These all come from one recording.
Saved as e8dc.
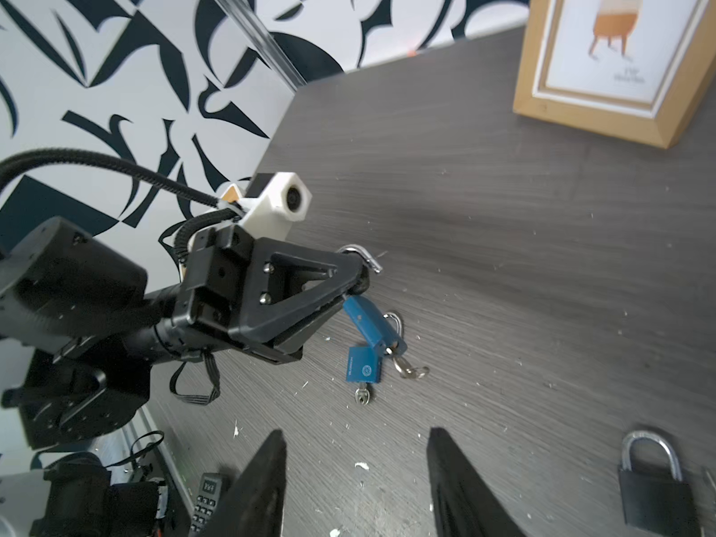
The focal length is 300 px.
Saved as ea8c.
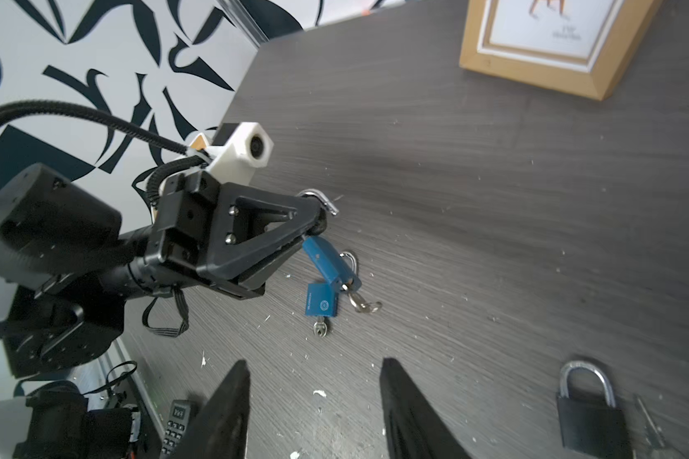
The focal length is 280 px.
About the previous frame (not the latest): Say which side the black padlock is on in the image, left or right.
right
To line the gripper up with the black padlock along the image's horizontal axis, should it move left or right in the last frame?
right
